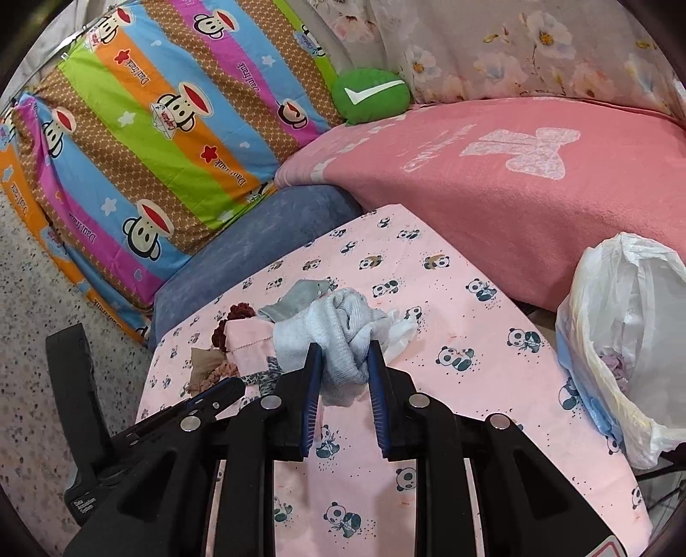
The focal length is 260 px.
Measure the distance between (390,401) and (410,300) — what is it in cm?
23.4

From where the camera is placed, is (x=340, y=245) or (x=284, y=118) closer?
(x=340, y=245)

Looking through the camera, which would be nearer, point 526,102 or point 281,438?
point 281,438

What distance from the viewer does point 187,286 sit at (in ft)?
2.249

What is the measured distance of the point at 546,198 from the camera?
0.269 meters

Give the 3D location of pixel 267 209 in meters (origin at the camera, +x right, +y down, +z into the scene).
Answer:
(-0.276, -0.281, 0.892)

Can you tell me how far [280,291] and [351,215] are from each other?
434mm

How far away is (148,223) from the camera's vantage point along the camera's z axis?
2.388 feet

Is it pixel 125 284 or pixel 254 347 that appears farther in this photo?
pixel 125 284

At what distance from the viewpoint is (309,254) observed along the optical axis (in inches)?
19.10

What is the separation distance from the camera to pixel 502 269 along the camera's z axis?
412 millimetres

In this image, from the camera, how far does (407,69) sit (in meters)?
0.832

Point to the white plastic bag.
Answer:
[621,343]

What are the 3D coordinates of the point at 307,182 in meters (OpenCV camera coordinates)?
(-0.128, -0.360, 0.849)

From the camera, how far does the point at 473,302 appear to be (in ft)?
0.854

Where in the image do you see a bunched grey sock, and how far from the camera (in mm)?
(339,339), 116 mm

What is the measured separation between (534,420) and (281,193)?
99.1 centimetres

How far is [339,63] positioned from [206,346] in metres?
1.290

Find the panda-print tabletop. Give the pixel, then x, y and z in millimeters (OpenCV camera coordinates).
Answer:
(450, 386), at (93, 86, 210)

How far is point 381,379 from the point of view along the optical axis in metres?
0.089
